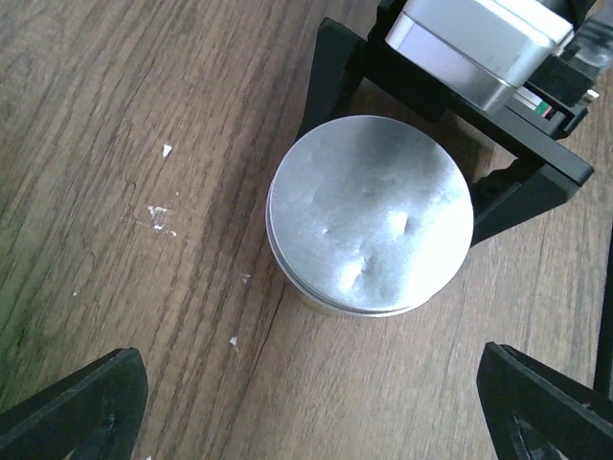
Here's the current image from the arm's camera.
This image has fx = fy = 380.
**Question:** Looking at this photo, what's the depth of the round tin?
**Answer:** 14.7 cm.

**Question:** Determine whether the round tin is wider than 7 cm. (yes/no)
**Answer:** Yes.

